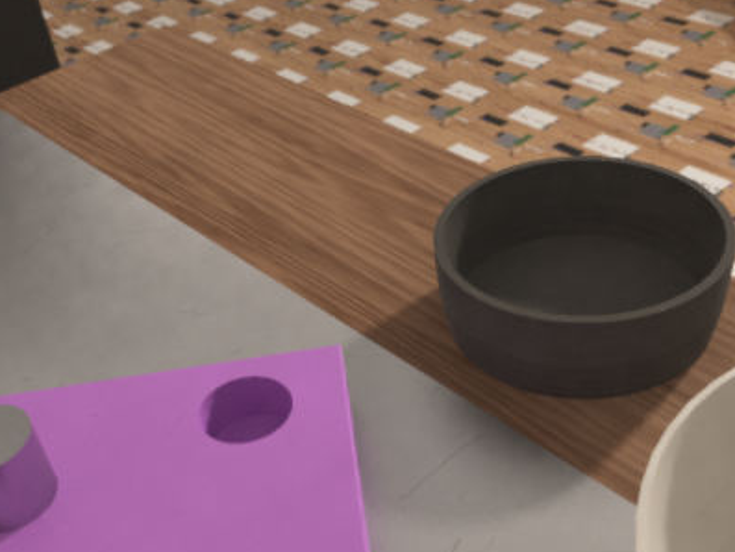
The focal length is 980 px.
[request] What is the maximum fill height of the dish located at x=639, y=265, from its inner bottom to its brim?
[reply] 25 millimetres
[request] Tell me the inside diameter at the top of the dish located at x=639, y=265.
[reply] 73 millimetres
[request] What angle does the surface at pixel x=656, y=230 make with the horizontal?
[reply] 83°
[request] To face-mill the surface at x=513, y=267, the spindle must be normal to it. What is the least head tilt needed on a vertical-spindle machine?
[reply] 0°
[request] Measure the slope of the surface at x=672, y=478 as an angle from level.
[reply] 82°
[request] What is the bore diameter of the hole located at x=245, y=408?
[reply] 23 millimetres
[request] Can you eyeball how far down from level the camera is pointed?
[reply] 36°
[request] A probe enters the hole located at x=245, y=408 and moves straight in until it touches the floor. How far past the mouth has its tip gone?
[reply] 13 millimetres
